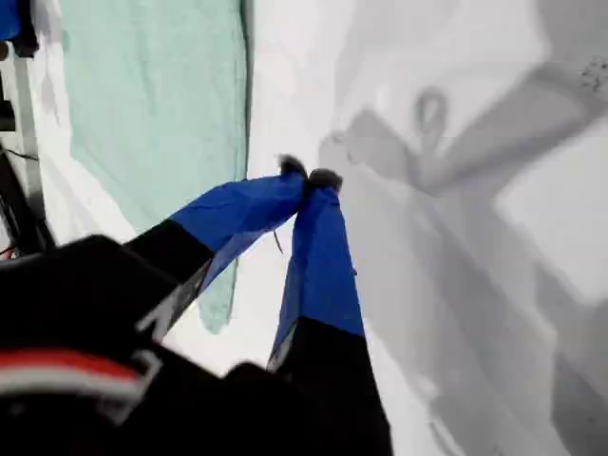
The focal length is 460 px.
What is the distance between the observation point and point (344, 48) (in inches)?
6.29

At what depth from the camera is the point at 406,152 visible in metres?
0.150

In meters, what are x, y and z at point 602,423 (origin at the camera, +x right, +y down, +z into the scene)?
(0.080, 0.052, 0.124)

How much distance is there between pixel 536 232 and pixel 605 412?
51 millimetres

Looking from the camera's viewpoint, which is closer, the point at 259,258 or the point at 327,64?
the point at 327,64

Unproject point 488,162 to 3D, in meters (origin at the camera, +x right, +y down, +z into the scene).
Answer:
(0.052, -0.018, 0.130)

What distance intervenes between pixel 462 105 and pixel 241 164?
4.41 inches

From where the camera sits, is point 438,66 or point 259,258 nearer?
point 438,66

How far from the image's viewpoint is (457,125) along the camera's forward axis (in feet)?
0.441

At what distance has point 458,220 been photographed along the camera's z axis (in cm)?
14.1

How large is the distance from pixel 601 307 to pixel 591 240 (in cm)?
1.7

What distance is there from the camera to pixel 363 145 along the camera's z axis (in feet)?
0.533

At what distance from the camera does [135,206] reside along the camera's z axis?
1.151 ft

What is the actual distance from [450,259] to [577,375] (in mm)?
45

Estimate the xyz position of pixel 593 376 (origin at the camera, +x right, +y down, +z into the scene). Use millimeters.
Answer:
(77, 39, 124)

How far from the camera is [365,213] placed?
16.9 cm

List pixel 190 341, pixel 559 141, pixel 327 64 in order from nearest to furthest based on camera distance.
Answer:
1. pixel 559 141
2. pixel 327 64
3. pixel 190 341

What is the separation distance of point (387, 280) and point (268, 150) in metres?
0.079

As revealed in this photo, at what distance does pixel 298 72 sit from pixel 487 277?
10.2 centimetres

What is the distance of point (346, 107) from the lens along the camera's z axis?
16.5cm

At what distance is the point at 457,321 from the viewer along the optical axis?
150 millimetres

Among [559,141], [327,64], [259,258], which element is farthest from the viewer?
[259,258]
